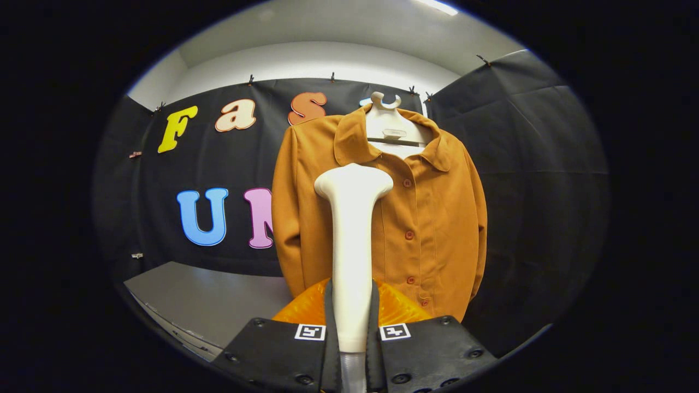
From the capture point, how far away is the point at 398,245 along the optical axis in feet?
0.934

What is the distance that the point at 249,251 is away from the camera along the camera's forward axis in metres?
0.681

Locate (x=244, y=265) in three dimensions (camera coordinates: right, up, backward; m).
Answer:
(-0.501, -0.325, -0.665)

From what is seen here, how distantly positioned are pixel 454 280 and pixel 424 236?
0.465 feet

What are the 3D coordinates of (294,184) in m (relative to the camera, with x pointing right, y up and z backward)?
(-0.096, 0.036, -0.275)

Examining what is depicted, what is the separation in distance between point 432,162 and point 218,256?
35.83 inches

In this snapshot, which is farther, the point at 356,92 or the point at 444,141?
the point at 356,92

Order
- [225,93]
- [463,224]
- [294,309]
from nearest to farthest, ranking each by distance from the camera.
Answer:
1. [294,309]
2. [463,224]
3. [225,93]

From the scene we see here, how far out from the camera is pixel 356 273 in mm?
113

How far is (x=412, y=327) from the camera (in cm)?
6.1

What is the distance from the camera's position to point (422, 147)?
0.319m

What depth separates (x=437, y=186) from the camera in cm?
30.4

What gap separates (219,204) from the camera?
0.638 m

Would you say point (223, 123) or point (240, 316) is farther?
point (223, 123)

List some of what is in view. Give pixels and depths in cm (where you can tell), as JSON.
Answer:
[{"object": "garment steamer", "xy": [353, 239], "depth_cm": 12.7}, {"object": "white hanger", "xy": [390, 117]}, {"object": "jacket", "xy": [431, 219], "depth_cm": 29.7}, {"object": "grey bench", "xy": [212, 300]}]

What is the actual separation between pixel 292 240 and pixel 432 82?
5.483ft

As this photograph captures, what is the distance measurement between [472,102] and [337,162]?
91.1 cm

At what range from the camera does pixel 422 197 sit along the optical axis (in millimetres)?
298
